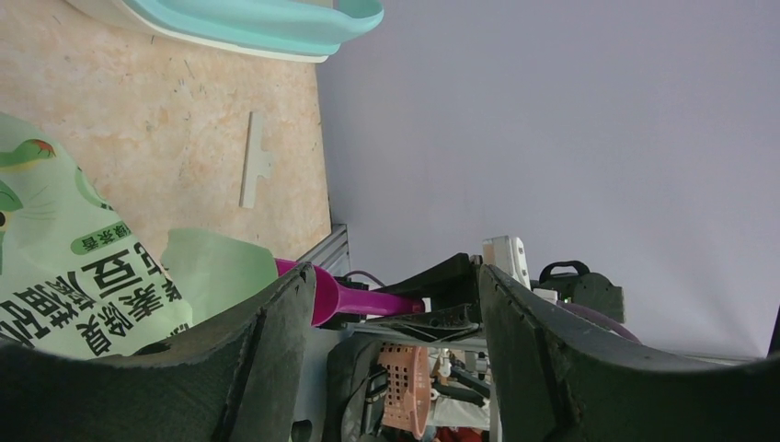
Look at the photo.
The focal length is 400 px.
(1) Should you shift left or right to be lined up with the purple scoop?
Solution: Left.
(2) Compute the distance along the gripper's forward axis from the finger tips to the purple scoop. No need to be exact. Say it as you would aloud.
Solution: One hundred five millimetres.
